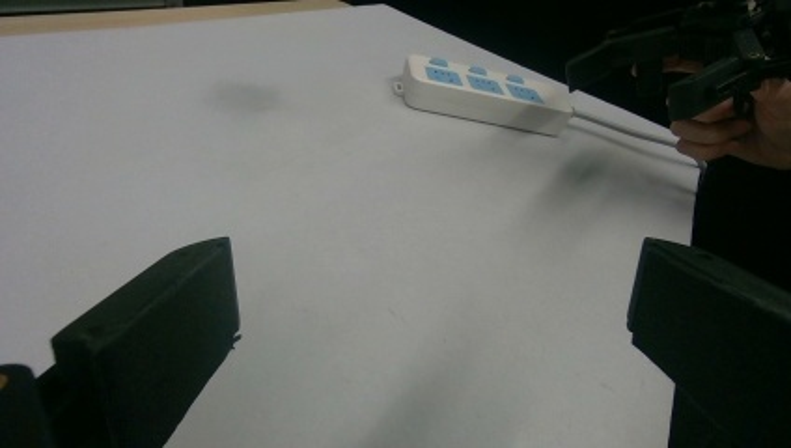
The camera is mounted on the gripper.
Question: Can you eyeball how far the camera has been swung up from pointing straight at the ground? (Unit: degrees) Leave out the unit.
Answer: 49

